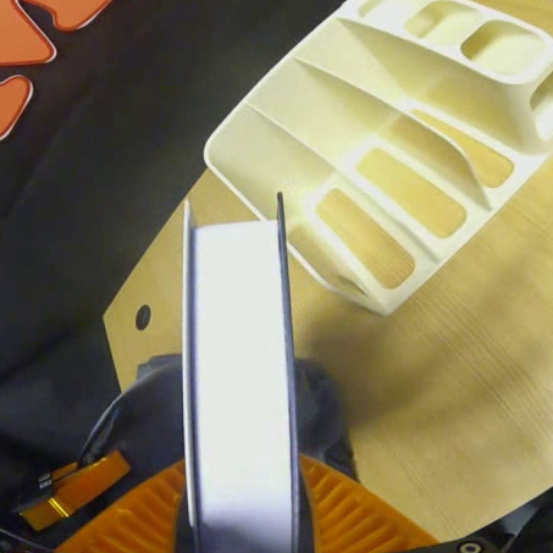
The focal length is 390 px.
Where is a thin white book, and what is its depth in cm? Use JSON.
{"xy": [241, 415], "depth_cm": 10.3}
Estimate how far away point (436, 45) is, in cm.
24.0
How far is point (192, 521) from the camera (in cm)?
9.4
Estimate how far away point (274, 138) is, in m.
0.404
